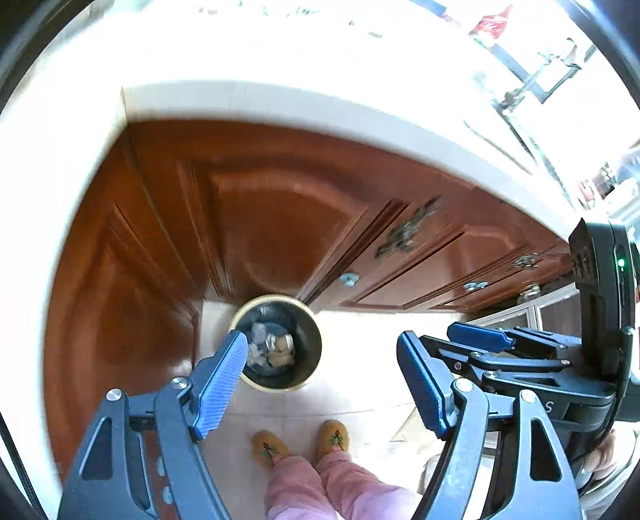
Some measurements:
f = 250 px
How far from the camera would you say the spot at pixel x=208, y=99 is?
12.9 centimetres
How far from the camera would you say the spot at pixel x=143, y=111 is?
12.3 centimetres
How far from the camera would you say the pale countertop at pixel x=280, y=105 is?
14.3 centimetres
